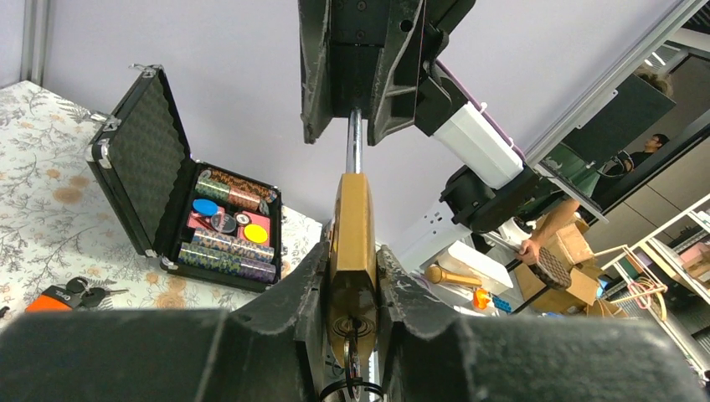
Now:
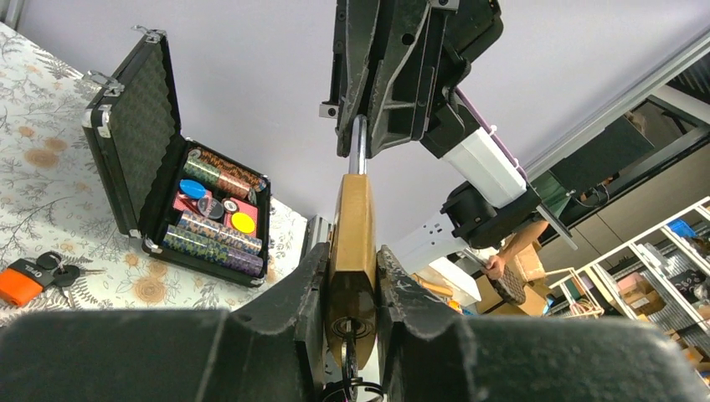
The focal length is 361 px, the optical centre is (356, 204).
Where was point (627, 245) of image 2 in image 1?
[686, 214]
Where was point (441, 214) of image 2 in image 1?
[440, 203]
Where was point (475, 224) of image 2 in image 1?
[473, 209]
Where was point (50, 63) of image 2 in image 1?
[72, 110]
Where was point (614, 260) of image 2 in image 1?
[674, 231]
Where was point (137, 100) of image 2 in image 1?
[140, 131]
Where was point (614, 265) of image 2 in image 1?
[675, 237]
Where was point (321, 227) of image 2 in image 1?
hidden
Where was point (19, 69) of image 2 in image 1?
[45, 119]
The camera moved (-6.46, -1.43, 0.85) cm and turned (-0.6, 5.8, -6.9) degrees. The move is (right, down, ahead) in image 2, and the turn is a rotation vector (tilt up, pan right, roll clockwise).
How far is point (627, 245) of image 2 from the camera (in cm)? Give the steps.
In image 1: (686, 214)
Lens distortion: small
Corrected for the turn = (686, 214) rotated by (0.6, -5.8, 6.9) degrees = (621, 244)
Disparity in x = 621 - 627 = -6 px, too small to triangulate
Depth ≈ 396.5 cm
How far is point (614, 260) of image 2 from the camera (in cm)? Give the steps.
In image 1: (674, 231)
Lens distortion: small
Corrected for the turn = (674, 231) rotated by (0.6, -5.8, 6.9) degrees = (609, 258)
Disparity in x = 609 - 614 = -5 px, too small to triangulate
Depth ≈ 410.0 cm
